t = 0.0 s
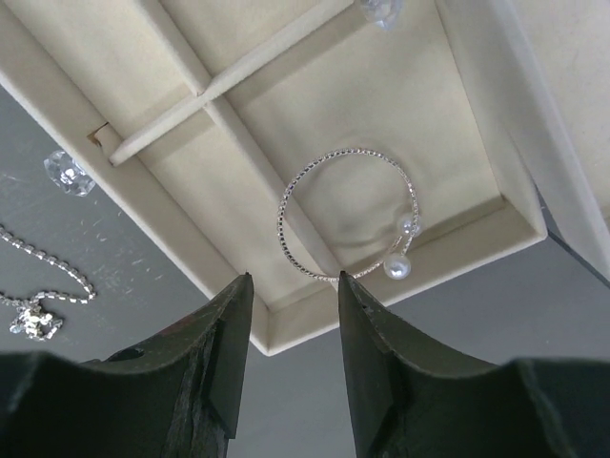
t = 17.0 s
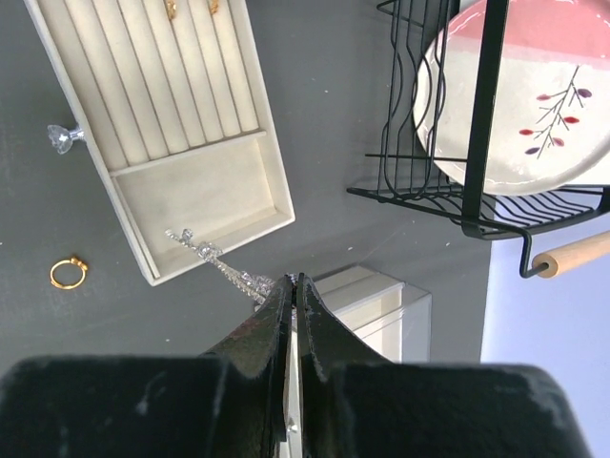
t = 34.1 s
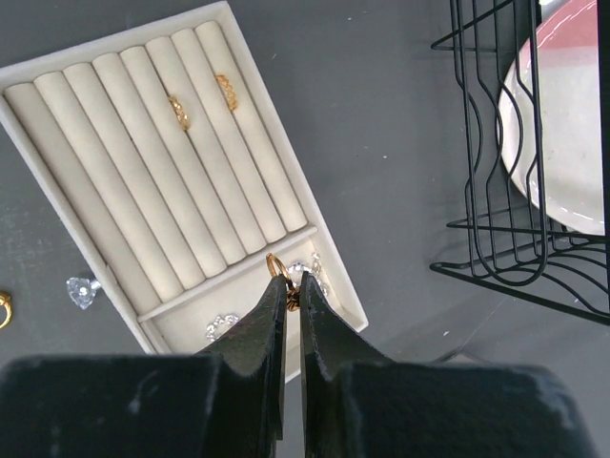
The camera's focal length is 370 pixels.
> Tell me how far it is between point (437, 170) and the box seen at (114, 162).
9.7 inches
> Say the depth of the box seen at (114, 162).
8.3 inches
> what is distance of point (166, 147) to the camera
8.7 inches
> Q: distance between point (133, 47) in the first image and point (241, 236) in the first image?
3.4 inches
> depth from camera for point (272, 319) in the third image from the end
7.4 inches
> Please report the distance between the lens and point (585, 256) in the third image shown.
16.0 inches
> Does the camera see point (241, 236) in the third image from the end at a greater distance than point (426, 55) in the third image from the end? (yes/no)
yes
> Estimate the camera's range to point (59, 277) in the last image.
8.5 inches
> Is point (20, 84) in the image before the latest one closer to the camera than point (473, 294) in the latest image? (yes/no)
yes
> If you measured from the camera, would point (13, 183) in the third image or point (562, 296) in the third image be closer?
point (13, 183) in the third image
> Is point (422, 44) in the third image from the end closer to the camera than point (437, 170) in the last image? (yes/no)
yes
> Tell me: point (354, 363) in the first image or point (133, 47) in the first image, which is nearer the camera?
point (354, 363) in the first image
